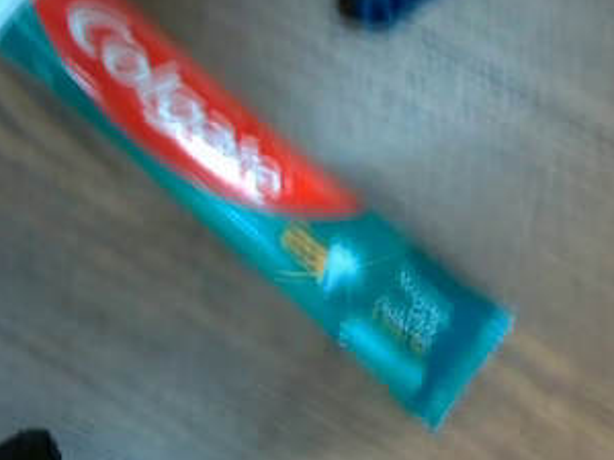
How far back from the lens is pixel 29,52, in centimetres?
~12.0 centimetres
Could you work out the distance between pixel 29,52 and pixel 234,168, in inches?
~1.6 inches
